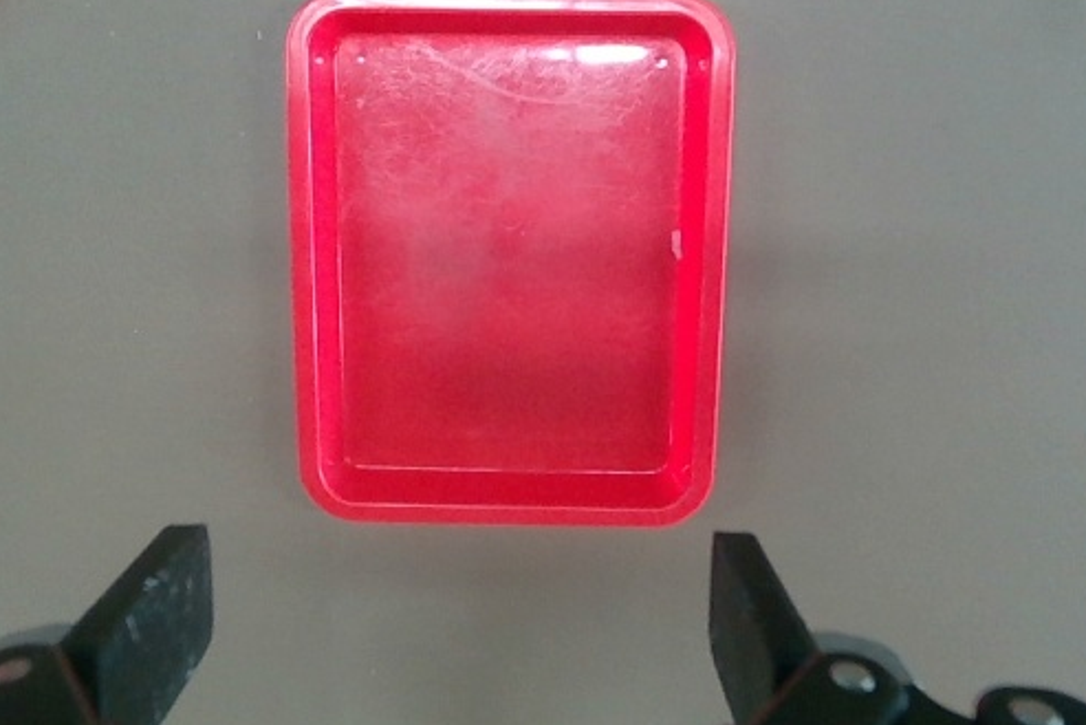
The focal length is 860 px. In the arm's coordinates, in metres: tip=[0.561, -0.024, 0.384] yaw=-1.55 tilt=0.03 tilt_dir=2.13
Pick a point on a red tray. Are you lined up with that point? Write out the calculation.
Red tray: pixel (512, 157)
Spot straight below the gripper: (519, 252)
Gap right in the picture: about -0.004 m
Gap up in the picture: about 0.061 m
Picture right, in the arm's axes = (cos(yaw), sin(yaw)) = (cos(-1.55), sin(-1.55)) = (0.021, -1.000)
Picture up, in the arm's axes = (-sin(yaw), cos(yaw)) = (1.000, 0.021)
Move = gap right * picture right + gap up * picture up = -0.004 * (0.021, -1.000) + 0.061 * (1.000, 0.021) = (0.061, 0.005) m
Target = tip + move = (0.561, -0.024) + (0.061, 0.005) = (0.622, -0.019) m
Distance to move = sqrt(0.061^2 + 0.005^2) = 0.061 m
Lined up (within 0.02 m)? 0.061 >= 0.02, so no
